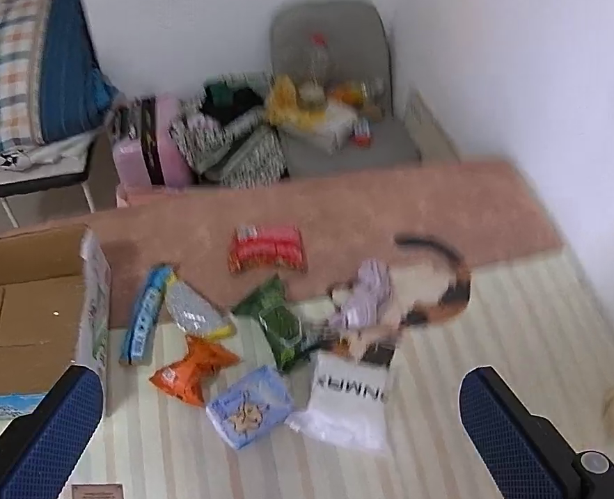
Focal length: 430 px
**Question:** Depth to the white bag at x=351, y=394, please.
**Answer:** ~0.48m.

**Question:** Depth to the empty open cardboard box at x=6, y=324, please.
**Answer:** ~0.55m.

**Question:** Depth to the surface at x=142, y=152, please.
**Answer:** ~1.17m.

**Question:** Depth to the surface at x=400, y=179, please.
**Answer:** ~0.77m.

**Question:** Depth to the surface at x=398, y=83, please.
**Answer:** ~1.35m.

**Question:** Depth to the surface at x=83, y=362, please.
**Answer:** ~0.45m.

